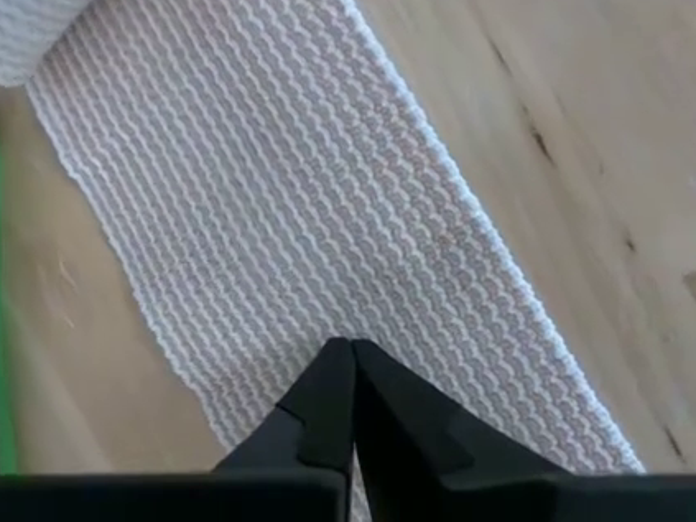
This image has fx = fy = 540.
Operator: Say the depth of the surface at (369, 137). In cm, please.
Robot: 10.5 centimetres
Operator: Find the distance between the surface at (510, 17) and the camera. In cm, please.
Robot: 9.7 centimetres
Operator: Work out how far the surface at (397, 78) is from the camera's viewpoint. In cm, please.
Robot: 10.3 centimetres
Operator: Find the distance between the surface at (305, 15) and the camera. In cm, please.
Robot: 10.5 centimetres
Operator: Tell me the distance from the camera to the surface at (308, 71). In cm, please.
Robot: 10.6 centimetres
